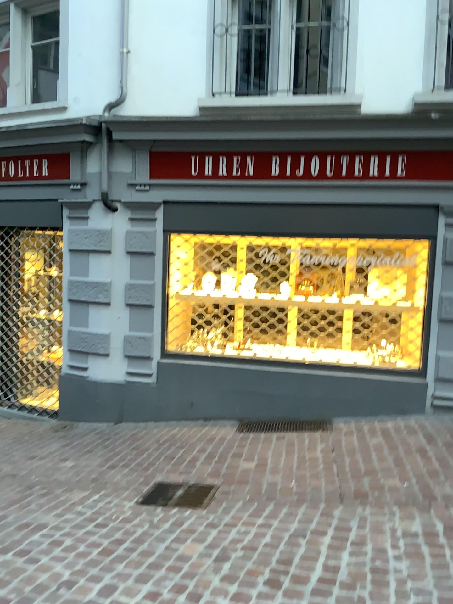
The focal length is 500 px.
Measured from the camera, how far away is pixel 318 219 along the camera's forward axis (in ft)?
15.9

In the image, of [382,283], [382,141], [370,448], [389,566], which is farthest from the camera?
[382,283]

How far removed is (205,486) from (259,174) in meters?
2.87

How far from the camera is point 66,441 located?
15.1ft

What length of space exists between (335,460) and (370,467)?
0.85 feet

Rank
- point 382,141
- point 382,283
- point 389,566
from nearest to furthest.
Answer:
1. point 389,566
2. point 382,141
3. point 382,283

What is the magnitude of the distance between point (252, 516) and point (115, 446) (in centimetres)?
178

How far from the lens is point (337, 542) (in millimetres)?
2723

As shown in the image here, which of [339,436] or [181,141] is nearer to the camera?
[339,436]

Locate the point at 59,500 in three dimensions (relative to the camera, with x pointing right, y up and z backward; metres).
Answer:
(-1.14, -1.40, -3.43)

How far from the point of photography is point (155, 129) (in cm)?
485

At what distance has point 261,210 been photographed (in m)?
4.91

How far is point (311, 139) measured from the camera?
4.58 m

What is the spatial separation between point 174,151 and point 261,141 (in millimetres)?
887

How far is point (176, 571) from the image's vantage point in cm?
244

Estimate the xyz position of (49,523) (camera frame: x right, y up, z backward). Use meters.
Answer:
(-1.08, -1.40, -3.09)

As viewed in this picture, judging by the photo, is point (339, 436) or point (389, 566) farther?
point (339, 436)

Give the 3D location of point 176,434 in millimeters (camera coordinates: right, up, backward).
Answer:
(-456, -1302, -4719)

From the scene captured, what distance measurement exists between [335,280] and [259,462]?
75.0 inches

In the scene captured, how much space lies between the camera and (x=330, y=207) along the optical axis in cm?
480

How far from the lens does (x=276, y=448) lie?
13.5 feet

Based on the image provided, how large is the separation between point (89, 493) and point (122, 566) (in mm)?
1115

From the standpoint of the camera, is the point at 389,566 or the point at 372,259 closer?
the point at 389,566
